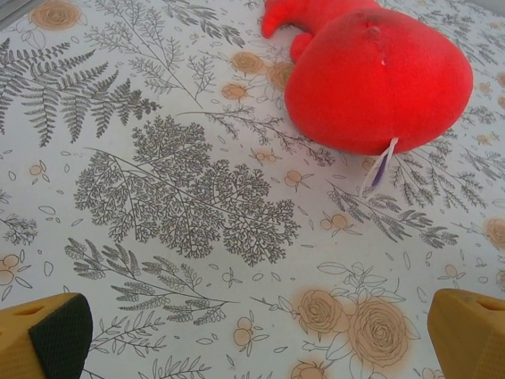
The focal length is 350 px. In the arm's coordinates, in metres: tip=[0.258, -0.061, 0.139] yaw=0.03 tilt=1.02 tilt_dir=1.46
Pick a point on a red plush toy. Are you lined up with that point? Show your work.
Red plush toy: pixel (370, 80)
Going straight down, the gripper lands at: (211, 357)
Error right in the image ≈ 0.081 m
Error up in the image ≈ 0.147 m
Image right, in the arm's axes = (cos(yaw), sin(yaw)) = (cos(0.03), sin(0.03)) = (1.000, 0.030)
Image up, in the arm's axes = (-sin(yaw), cos(yaw)) = (-0.030, 1.000)
Move = error right × image right + error up × image up = 0.081 × (1.000, 0.030) + 0.147 × (-0.030, 1.000) = (0.077, 0.149) m
Goal = tip + move = (0.258, -0.061) + (0.077, 0.149) = (0.335, 0.088) m
Distance to move = √(0.077² + 0.149²) = 0.168 m
Lined up (within 0.02 m)? 0.168 ≥ 0.02, so no
